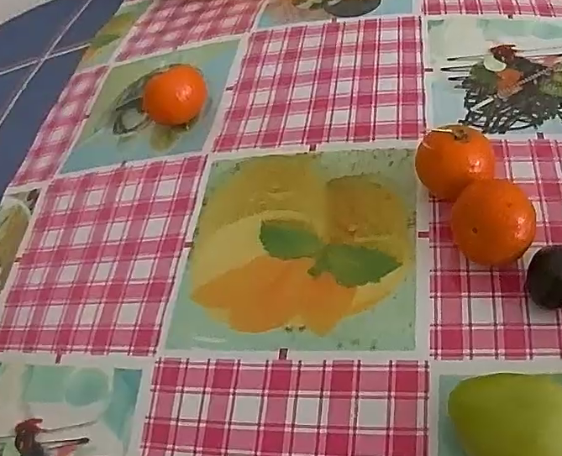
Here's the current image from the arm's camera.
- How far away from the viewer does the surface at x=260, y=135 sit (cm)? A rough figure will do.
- approx. 30 cm
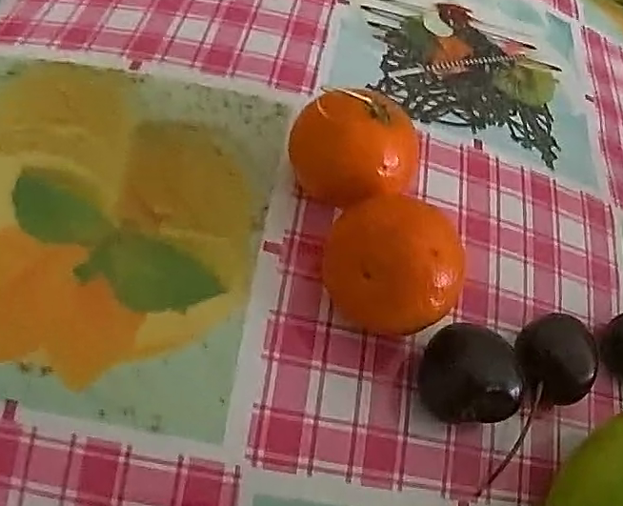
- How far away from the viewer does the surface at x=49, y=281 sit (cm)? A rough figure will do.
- approx. 15 cm
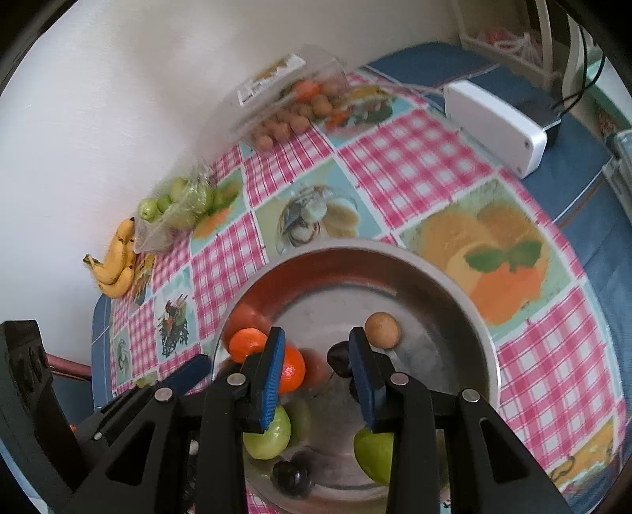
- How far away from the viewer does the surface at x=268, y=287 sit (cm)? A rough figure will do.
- approx. 21 cm
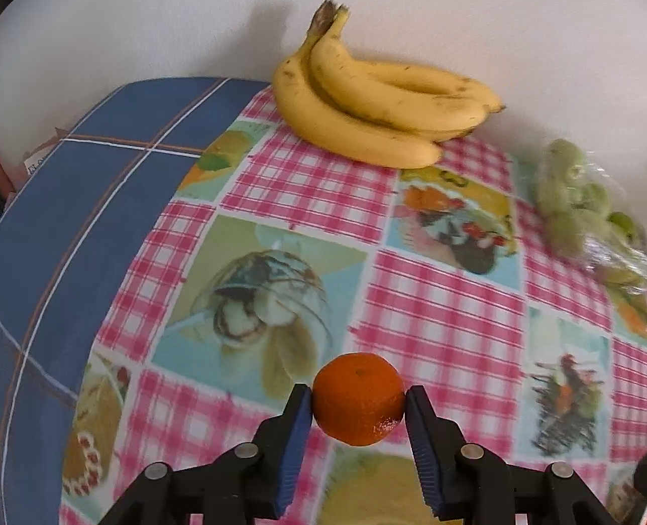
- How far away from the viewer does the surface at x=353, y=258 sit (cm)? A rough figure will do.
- approx. 21 cm
